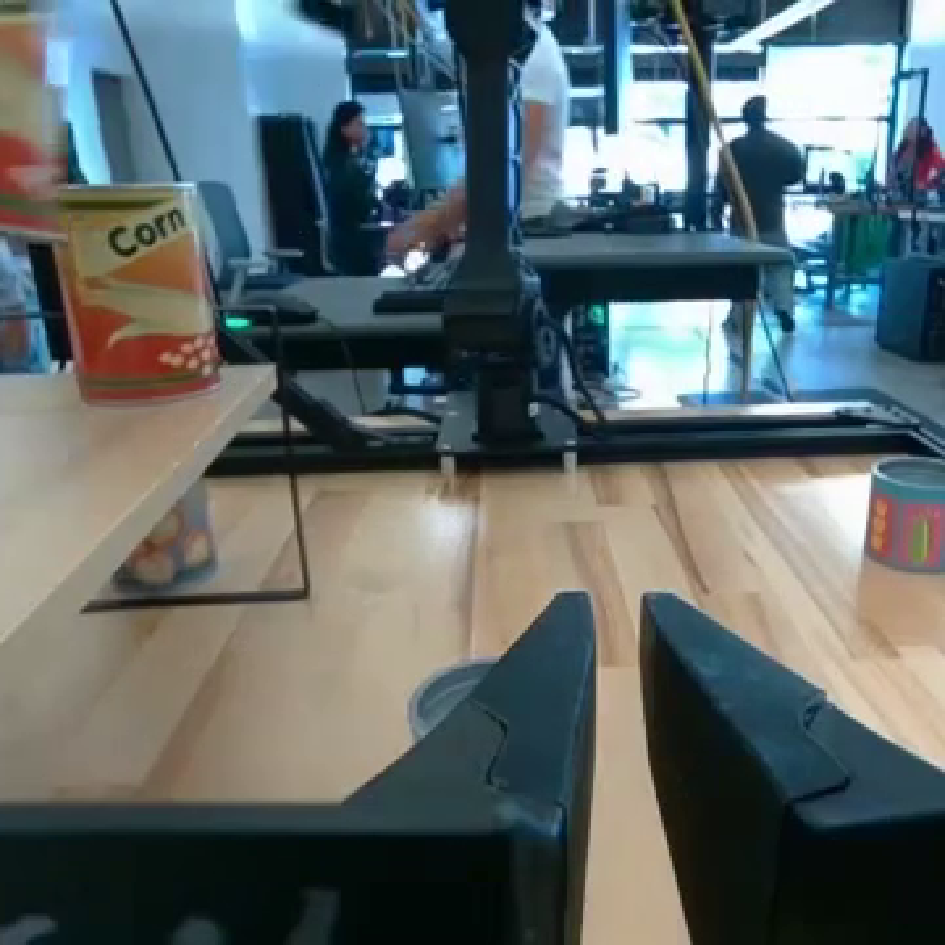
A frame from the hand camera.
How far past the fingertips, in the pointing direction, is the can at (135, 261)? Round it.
30 centimeters
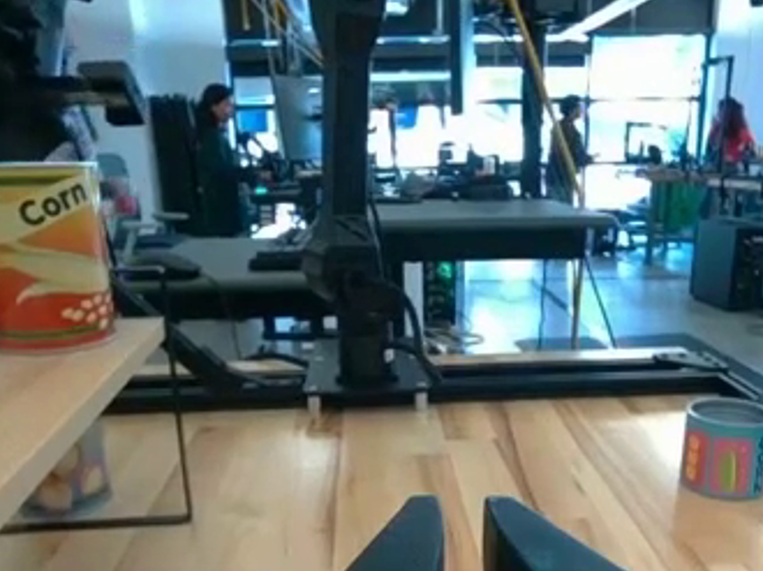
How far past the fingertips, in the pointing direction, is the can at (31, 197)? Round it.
30 centimeters
